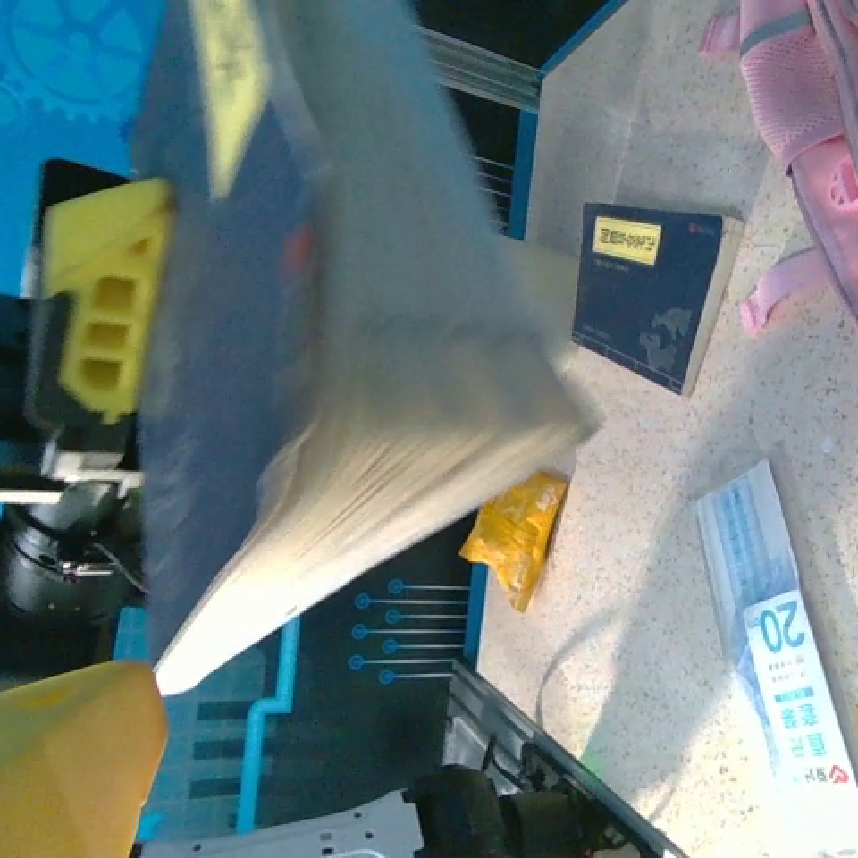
Check the distance from my fingertips to the book at <338, 322>.
Answer: 5.3 centimetres
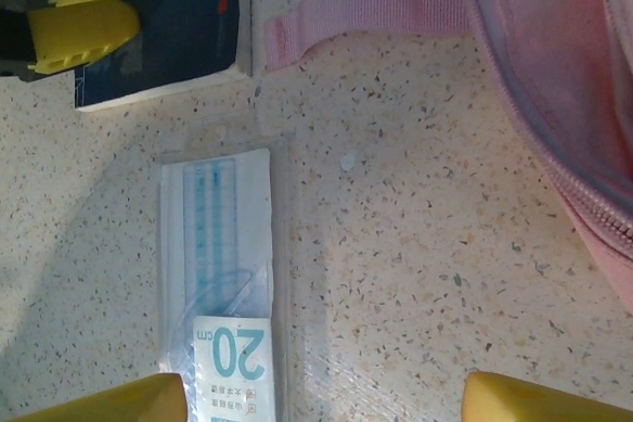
Check the distance from my fingertips to the packaged ruler at <227, 332>.
Answer: 13.3 centimetres
